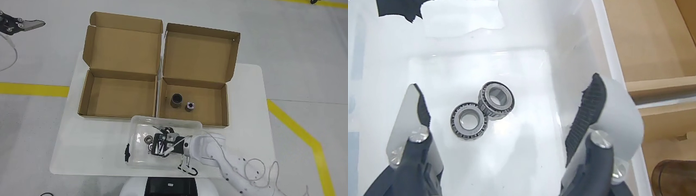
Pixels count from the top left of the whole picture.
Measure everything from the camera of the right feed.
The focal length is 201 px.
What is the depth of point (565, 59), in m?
0.213
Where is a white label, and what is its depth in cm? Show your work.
Pixel: (462, 17)
Opposite edges: (423, 21), (499, 8)
Apparent size = √((499 − 423)² + (21 − 8)²) = 77 px
Actual size ≈ 6.9 cm
Distance = focal length × actual size / apparent size = 201 × 6.9 / 77 = 18.0 cm
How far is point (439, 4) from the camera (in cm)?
16.1
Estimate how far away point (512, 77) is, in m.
0.234
